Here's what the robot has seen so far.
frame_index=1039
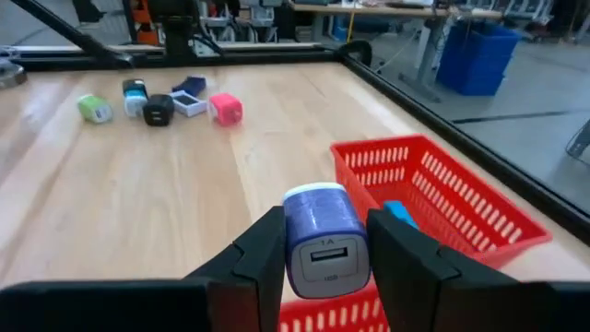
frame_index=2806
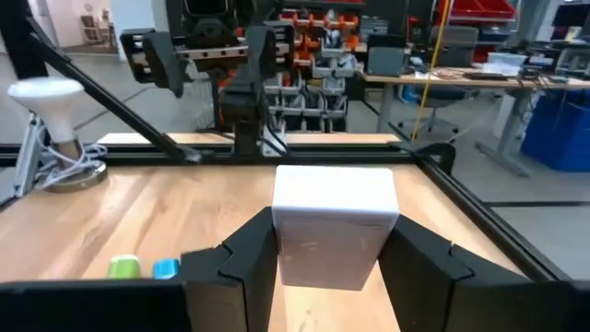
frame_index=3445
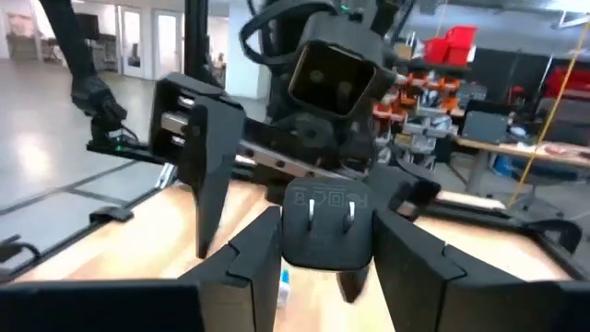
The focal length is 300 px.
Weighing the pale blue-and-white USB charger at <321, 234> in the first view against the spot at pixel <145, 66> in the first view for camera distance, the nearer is the pale blue-and-white USB charger at <321, 234> in the first view.
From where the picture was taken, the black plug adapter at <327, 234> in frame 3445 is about 0.097 metres away.
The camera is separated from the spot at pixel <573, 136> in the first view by 2.376 metres.
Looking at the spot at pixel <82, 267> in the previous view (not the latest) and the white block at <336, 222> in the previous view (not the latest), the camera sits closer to the white block at <336, 222> in the previous view (not the latest).
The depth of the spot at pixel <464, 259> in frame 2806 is 0.065 metres.
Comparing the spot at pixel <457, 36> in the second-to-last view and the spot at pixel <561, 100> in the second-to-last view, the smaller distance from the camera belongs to the spot at pixel <561, 100> in the second-to-last view.
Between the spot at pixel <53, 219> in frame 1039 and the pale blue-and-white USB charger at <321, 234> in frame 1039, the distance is 0.287 metres.
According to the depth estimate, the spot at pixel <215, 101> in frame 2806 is 2.552 metres from the camera.
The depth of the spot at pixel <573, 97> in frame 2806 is 2.469 metres.
